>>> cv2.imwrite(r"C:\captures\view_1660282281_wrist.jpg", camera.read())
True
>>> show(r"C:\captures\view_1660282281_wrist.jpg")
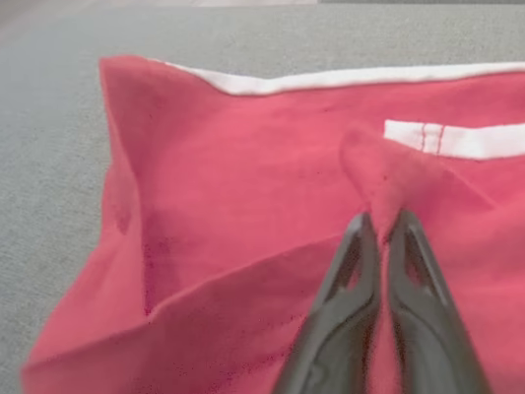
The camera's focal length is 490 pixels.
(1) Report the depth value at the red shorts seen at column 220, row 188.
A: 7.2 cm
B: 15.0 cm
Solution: B
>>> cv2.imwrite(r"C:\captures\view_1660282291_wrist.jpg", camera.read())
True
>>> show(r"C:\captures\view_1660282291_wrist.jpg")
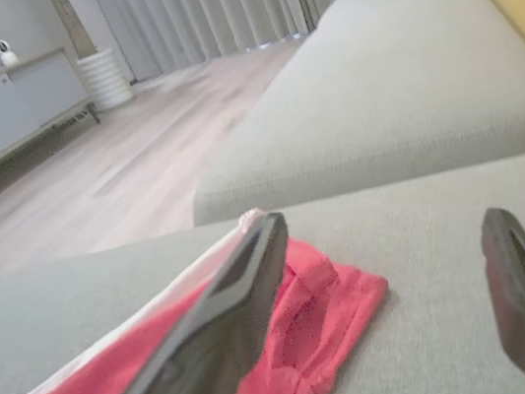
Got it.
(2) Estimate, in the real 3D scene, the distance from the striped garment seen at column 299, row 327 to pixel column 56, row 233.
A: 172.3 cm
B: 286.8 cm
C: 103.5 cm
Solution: A
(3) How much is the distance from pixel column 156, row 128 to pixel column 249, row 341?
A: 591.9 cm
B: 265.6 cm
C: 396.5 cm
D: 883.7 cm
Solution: B
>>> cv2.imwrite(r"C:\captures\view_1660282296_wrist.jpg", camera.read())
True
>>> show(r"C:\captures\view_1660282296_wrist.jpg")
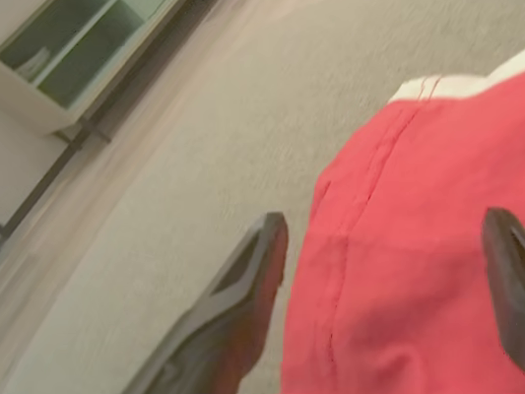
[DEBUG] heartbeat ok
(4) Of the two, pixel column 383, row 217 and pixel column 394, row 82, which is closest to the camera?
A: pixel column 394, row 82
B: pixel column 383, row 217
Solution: B
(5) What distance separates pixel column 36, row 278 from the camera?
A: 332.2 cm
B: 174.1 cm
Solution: B
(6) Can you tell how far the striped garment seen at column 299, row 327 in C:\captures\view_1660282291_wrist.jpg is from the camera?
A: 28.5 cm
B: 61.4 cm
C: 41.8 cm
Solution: A
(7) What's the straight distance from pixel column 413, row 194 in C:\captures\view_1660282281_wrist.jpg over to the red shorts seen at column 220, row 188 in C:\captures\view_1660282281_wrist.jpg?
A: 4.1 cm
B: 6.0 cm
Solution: B
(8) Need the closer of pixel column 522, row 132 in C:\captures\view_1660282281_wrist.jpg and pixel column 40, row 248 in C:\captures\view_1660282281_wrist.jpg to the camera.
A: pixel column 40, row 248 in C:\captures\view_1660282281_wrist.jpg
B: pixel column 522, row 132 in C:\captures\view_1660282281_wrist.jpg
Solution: B
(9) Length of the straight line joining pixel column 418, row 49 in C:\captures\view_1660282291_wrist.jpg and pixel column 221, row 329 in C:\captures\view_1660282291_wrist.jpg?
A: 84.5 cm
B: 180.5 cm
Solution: A
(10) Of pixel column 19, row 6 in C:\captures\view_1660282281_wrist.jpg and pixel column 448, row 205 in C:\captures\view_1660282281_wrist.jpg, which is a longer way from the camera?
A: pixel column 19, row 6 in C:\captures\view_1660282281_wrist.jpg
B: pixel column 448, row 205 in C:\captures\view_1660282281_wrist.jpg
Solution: A
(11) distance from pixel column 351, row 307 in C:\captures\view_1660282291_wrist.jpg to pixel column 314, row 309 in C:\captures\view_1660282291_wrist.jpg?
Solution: 2.2 cm.
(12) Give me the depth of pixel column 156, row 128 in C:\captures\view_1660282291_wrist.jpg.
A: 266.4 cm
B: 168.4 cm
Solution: A
